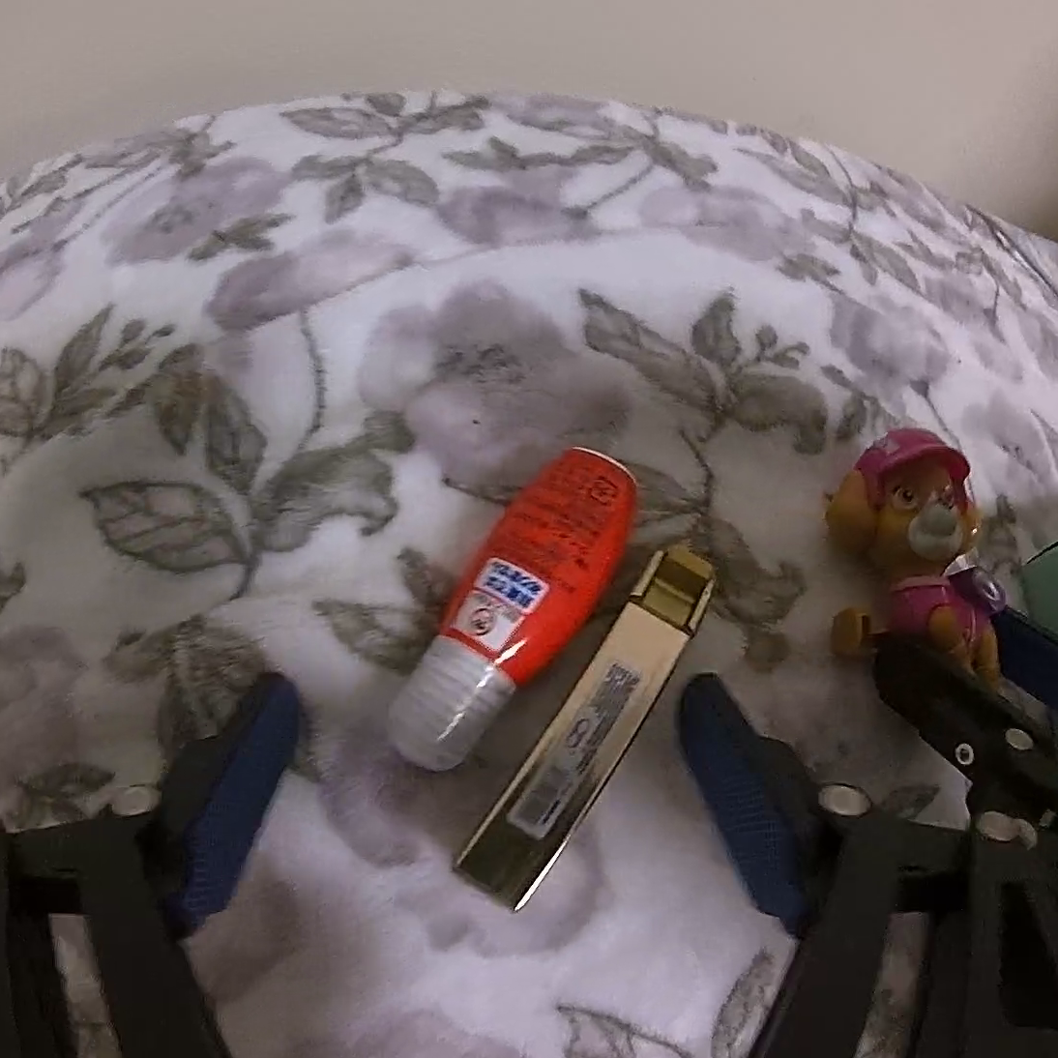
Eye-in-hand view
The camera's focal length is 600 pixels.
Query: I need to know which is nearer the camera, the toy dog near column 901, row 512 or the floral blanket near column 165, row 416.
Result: The toy dog
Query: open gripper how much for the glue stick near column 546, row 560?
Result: 2.4 centimetres
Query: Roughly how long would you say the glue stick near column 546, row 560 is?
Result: 7.6 centimetres
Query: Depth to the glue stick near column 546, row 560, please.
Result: 11.9 centimetres
